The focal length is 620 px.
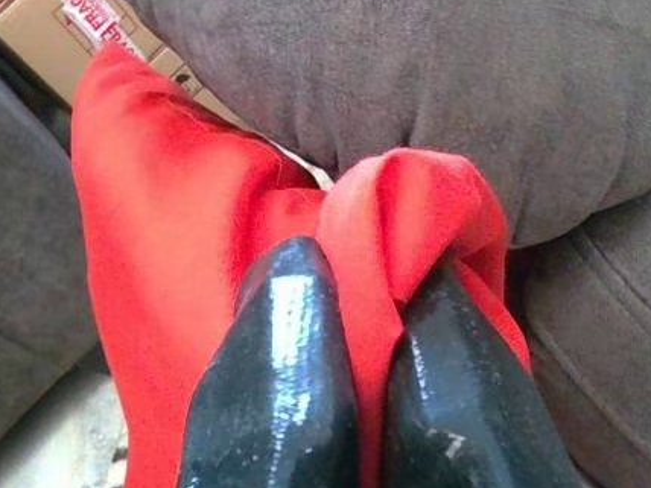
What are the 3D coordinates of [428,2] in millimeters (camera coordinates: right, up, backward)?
(27, 63, -163)

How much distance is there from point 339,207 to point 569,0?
122mm

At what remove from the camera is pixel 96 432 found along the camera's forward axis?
2.967ft

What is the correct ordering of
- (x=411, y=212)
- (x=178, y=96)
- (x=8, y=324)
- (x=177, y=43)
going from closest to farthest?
(x=411, y=212), (x=177, y=43), (x=178, y=96), (x=8, y=324)

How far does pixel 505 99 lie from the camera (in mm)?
169

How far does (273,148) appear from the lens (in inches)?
8.82

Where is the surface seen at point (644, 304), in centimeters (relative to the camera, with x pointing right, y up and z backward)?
(9.8, -1.9, -19.1)

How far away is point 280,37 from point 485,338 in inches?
5.34

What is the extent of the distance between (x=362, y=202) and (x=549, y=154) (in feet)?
0.40

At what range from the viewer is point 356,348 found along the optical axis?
2.51 inches

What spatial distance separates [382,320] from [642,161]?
0.510 feet

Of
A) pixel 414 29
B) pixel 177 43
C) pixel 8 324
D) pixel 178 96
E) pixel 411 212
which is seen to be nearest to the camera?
pixel 411 212

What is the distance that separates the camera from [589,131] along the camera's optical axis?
0.577 feet

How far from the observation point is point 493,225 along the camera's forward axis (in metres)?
0.08

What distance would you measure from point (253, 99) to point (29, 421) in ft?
3.00

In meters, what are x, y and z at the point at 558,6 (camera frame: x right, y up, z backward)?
(0.061, 0.062, -0.163)

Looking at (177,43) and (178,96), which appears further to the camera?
(178,96)

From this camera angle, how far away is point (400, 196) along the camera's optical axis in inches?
2.89

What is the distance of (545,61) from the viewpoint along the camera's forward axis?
16.6 centimetres

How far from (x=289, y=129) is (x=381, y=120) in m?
0.03

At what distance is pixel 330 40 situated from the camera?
0.17 metres

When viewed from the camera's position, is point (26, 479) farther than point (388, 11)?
Yes

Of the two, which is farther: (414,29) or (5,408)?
(5,408)
